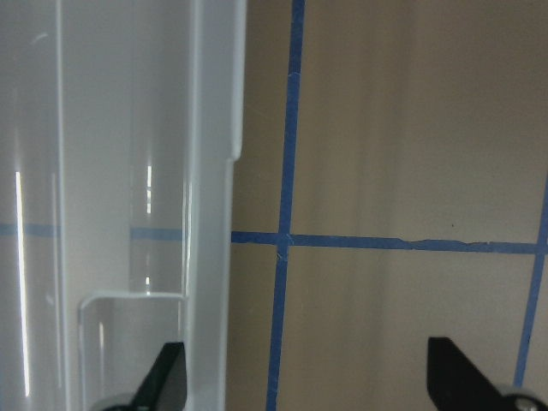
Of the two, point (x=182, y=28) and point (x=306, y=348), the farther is point (x=306, y=348).
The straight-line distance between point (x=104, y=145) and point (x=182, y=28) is 4.4 inches.
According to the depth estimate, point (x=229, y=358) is 13.9 inches from the camera.
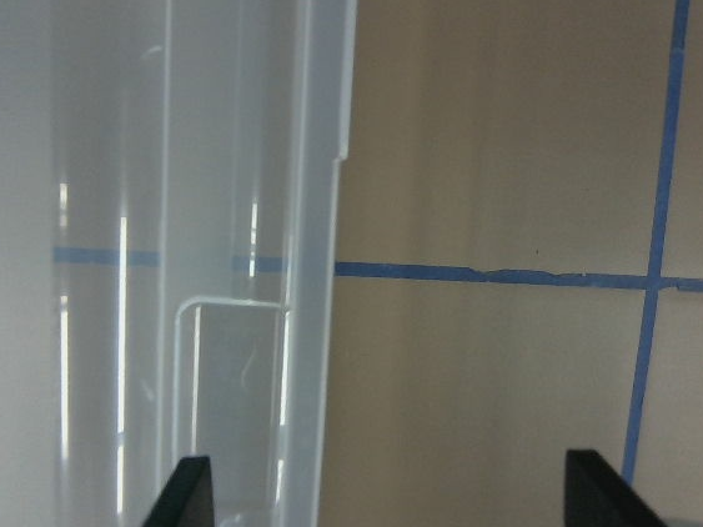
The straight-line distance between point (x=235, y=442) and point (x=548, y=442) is 9.0 inches.
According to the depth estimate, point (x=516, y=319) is 16.3 inches from the camera.
